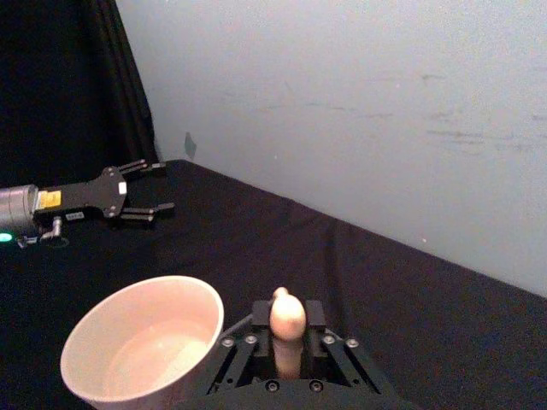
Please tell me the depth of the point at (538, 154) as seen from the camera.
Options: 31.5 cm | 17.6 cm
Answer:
31.5 cm
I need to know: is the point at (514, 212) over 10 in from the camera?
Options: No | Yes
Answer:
Yes
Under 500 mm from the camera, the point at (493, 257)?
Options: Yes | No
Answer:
Yes
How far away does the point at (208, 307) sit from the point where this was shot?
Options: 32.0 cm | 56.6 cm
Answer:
32.0 cm
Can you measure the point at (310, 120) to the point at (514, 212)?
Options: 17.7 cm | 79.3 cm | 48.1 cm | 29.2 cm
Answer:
29.2 cm
